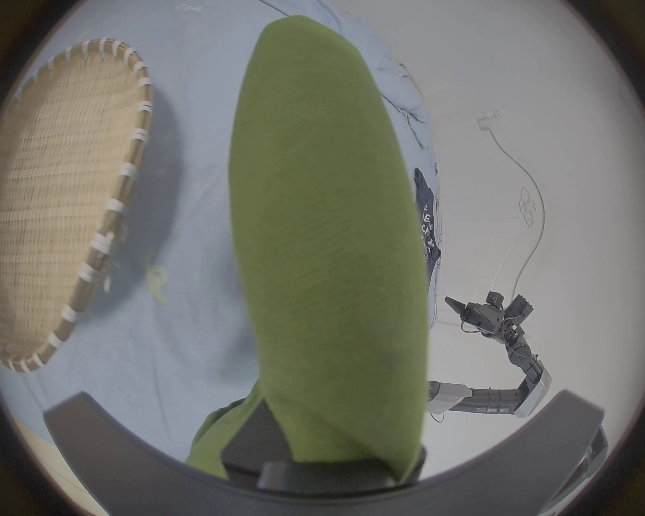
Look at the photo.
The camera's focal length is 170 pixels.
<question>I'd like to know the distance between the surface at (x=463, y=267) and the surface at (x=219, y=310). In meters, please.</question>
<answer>1.110 meters.</answer>
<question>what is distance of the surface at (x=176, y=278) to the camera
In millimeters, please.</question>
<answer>145 millimeters.</answer>
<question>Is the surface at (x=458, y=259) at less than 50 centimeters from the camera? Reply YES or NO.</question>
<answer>NO.</answer>
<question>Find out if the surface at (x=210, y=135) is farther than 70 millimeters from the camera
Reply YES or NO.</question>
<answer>YES.</answer>
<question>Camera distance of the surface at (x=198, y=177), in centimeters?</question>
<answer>15.3 centimeters.</answer>
